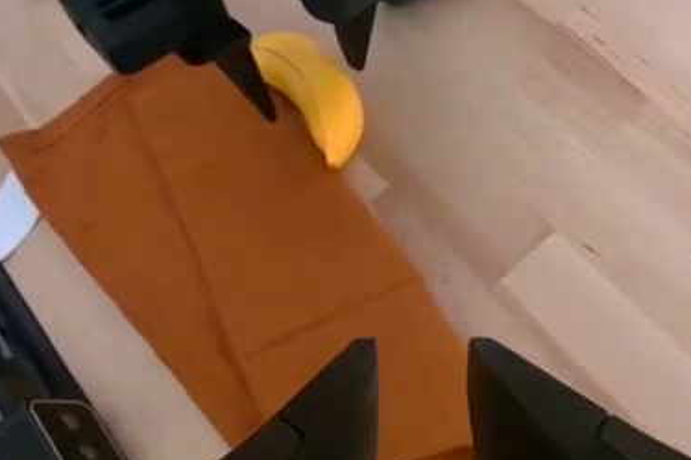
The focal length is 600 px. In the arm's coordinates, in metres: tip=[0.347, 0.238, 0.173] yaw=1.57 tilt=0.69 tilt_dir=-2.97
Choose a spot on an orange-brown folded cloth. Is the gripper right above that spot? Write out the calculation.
Orange-brown folded cloth: at (259, 274)
Where the gripper would land: (449, 416)
Offset right in the picture ≈ -0.098 m
Offset up in the picture ≈ 0.074 m
Picture right, in the arm's axes = (cos(yaw), sin(yaw)) = (cos(1.57), sin(1.57)) = (0.001, 1.000)
Picture up, in the arm's axes = (-sin(yaw), cos(yaw)) = (-1.000, 0.001)
Move = offset right · picture right + offset up · picture up = -0.098 · (0.001, 1.000) + 0.074 · (-1.000, 0.001) = (-0.074, -0.098) m
Goal = tip + move = (0.347, 0.238) + (-0.074, -0.098) = (0.273, 0.140) m
Distance to move = √((-0.074)² + (-0.098)²) = 0.123 m
Lined up (within 0.02 m)? 0.123 ≥ 0.02, so no
